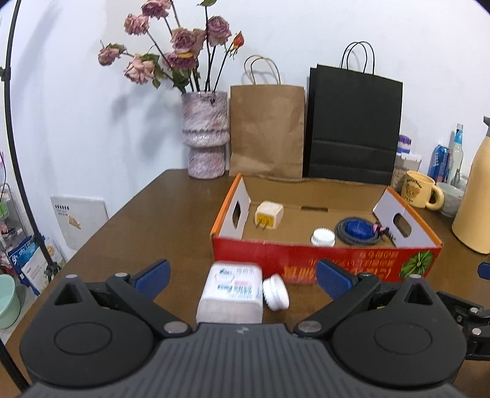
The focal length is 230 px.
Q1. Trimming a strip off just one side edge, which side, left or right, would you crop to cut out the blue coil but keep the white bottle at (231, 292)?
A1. Right

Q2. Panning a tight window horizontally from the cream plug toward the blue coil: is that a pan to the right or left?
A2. Right

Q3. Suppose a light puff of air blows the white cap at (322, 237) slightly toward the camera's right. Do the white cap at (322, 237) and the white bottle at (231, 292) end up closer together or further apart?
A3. Further apart

